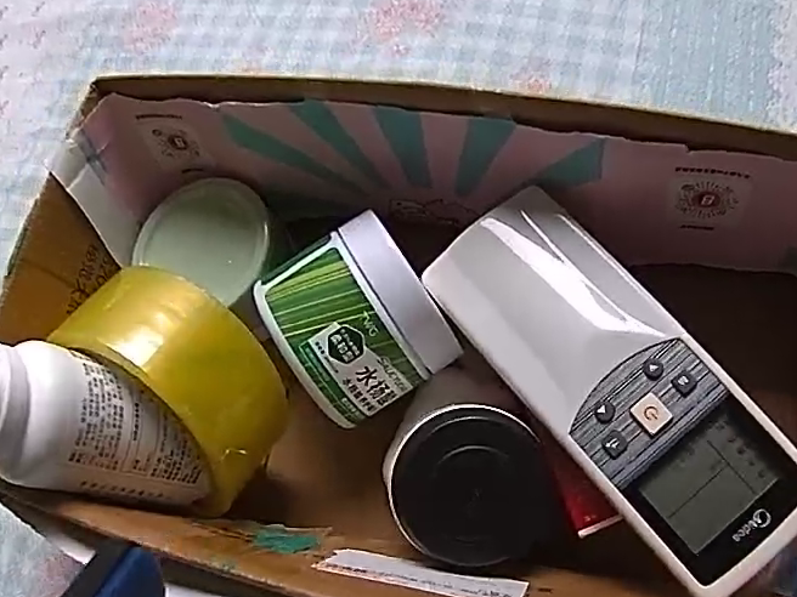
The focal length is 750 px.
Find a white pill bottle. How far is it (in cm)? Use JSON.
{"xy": [72, 414], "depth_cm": 21.4}
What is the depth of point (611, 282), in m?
0.25
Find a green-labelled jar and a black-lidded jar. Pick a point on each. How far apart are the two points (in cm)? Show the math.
Green-labelled jar: at (359, 314), depth ≈ 25.7 cm
Black-lidded jar: at (470, 466), depth ≈ 24.3 cm
Gap in the image plane ≈ 6.4 cm
Depth gap = 25.7 - 24.3 = 1.4 cm
Distance = √(gap in the image plane² + depth gap²) = √(6.4² + 1.4²) = 6.6 cm
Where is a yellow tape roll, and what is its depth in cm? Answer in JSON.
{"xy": [184, 345], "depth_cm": 24.3}
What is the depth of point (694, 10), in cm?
35.7
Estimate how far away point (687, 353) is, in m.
0.23
